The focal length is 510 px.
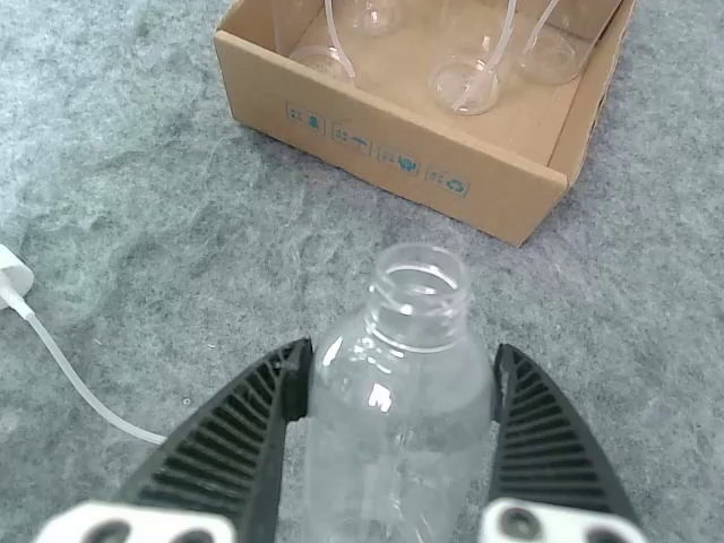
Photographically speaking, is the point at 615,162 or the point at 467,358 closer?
the point at 467,358

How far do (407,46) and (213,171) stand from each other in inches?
5.27

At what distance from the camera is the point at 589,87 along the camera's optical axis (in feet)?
0.825

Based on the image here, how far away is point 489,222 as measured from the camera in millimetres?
229

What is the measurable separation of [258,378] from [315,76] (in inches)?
5.40

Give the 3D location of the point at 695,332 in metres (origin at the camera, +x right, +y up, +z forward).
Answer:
(0.143, -0.027, 0.228)

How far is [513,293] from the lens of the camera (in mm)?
229

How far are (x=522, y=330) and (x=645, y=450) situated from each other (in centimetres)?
6.6

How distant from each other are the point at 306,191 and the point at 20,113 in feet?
0.499

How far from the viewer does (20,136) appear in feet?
0.823

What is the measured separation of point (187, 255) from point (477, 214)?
13.0 cm

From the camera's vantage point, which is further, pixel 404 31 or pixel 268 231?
pixel 404 31

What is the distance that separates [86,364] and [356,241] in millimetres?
122

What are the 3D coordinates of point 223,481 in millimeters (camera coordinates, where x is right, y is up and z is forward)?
(-25, -35, 86)

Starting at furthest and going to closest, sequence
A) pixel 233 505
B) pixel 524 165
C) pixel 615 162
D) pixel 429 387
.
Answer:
1. pixel 615 162
2. pixel 524 165
3. pixel 429 387
4. pixel 233 505

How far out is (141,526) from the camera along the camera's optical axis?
0.230 ft

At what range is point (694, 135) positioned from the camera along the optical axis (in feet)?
0.905

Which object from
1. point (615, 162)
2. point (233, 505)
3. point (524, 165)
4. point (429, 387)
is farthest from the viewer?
point (615, 162)

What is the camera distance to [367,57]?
0.934 ft

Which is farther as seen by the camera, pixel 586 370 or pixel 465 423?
pixel 586 370

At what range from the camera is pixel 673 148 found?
0.888 ft

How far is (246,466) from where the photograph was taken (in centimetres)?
9.1

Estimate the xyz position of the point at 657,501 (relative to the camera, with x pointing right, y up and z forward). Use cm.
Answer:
(11.0, -8.9, 19.8)
